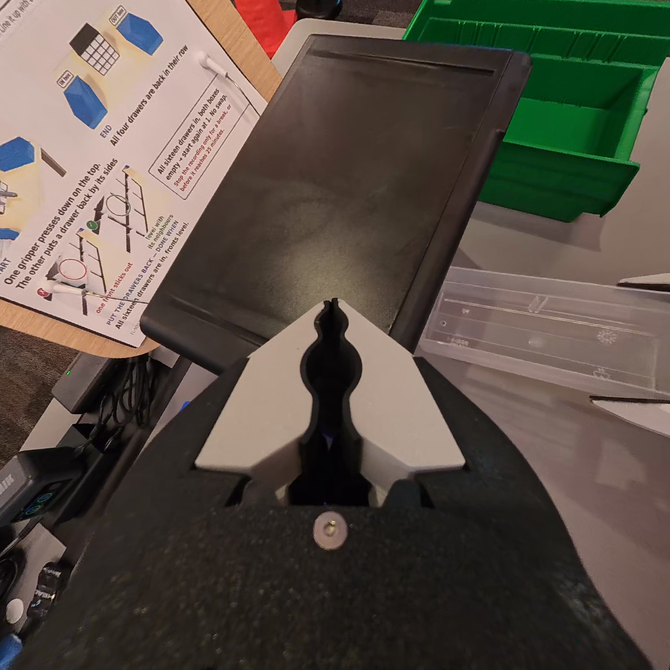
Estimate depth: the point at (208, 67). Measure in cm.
25.9

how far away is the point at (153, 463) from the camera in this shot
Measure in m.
0.064

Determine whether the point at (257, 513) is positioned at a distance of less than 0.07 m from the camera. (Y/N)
Y

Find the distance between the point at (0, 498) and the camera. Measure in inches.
11.8

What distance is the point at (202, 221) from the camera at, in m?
0.185

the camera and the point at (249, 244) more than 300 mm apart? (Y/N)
N

